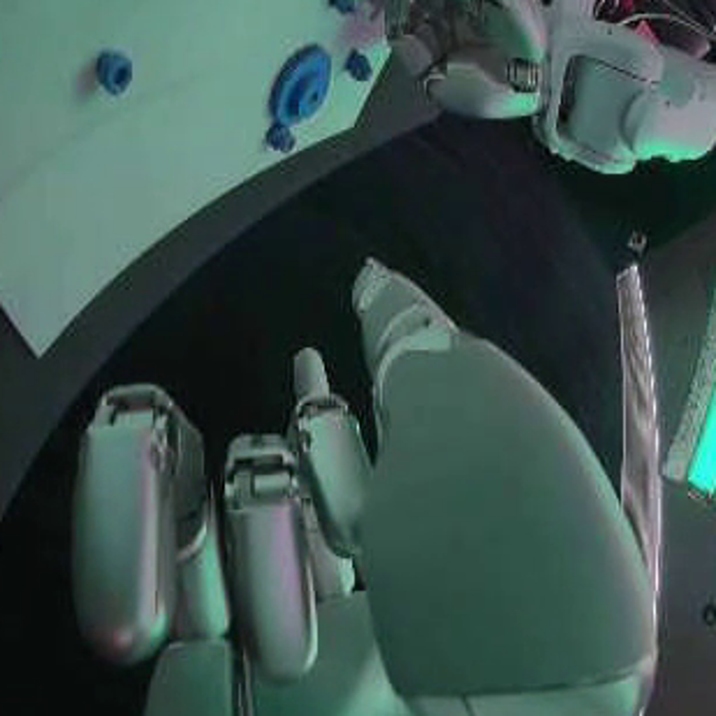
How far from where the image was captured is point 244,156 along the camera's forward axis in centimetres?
25.0

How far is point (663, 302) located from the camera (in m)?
1.357

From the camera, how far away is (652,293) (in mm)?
1482

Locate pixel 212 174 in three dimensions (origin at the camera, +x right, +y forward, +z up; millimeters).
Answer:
(-121, 231, 121)

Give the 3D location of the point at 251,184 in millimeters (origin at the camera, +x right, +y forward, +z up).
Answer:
(-114, 306, 147)

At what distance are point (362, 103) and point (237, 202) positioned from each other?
183 millimetres

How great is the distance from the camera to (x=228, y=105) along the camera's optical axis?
0.189 metres

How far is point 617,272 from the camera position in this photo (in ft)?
6.247

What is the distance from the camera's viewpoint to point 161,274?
26.3 centimetres

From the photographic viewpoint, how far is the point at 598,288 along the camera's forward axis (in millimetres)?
1590

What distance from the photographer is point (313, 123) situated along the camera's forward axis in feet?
1.002

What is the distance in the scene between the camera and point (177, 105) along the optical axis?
0.500 ft

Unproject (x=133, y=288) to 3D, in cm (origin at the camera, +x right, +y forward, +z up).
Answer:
(-19.5, 23.5, 5.2)

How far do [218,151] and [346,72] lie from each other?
149 millimetres
